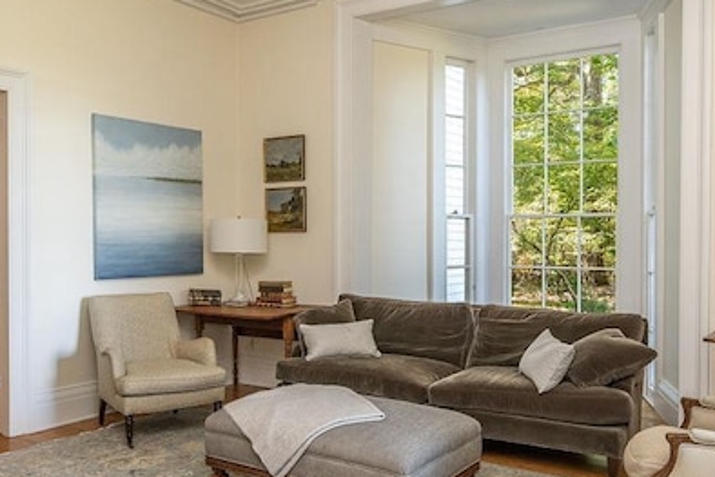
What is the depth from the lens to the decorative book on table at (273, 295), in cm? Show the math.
Edges: (255, 296), (295, 296)
True size across the line of sight ≈ 32.0 cm
Size in pixels = 295 - 255 = 40 px
Focal length ≈ 700 px
Distance from the camera = focal length · true size / size in pixels = 700 · 32.0 / 40 = 560.0 cm
